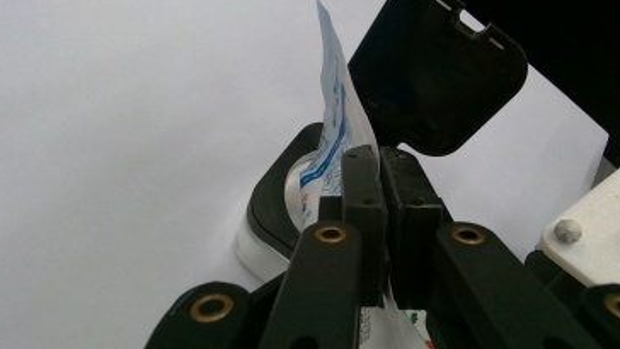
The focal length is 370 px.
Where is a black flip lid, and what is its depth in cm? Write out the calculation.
Location: (438, 74)
Endpoints: (367, 33), (485, 119)
Apparent size = sqrt((485 - 367)^2 + (119 - 33)^2) = 146 px
Real size: about 7.1 cm
Distance from the camera = focal length * real size / apparent size = 370 * 7.1 / 146 = 18.0 cm
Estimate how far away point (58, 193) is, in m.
0.215
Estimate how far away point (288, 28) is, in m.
0.339
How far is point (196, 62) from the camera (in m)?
0.289
